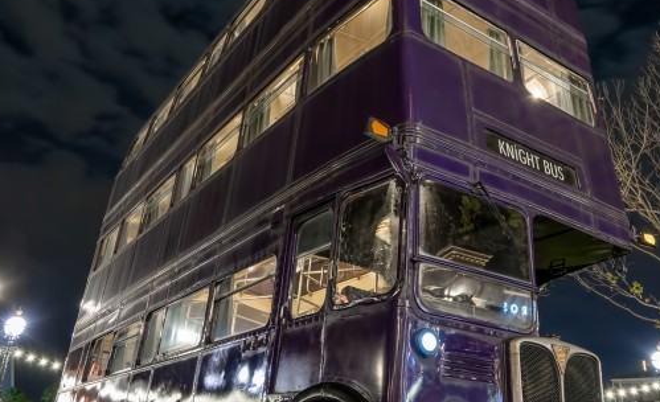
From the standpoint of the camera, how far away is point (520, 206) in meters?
5.02

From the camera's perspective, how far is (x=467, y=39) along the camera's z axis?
6088mm

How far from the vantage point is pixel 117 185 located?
1488 cm

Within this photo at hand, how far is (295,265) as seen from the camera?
219 inches

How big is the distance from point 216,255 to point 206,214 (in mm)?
1065

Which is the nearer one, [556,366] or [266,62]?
[556,366]

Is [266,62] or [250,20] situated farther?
[250,20]

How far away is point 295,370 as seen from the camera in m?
4.95

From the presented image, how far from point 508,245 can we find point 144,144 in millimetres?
11256

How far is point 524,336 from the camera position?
4.43 metres

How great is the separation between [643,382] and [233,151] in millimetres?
46217

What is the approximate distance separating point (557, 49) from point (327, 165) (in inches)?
142

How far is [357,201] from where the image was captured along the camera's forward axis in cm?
500

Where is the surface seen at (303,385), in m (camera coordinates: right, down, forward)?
(-0.20, 1.55, 4.76)

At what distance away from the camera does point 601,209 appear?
576 centimetres

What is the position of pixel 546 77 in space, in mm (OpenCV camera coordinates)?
(2632, -1492, 6600)

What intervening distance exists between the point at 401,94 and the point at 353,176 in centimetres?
84

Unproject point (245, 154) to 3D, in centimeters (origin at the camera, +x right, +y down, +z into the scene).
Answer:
(-106, -61, 770)

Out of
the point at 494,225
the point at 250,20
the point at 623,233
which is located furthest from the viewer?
the point at 250,20

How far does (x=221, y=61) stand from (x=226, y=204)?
13.2 ft

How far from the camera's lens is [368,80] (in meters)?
5.60

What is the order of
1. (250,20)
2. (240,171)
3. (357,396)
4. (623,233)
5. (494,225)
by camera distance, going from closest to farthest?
1. (357,396)
2. (494,225)
3. (623,233)
4. (240,171)
5. (250,20)

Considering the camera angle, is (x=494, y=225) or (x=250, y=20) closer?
(x=494, y=225)
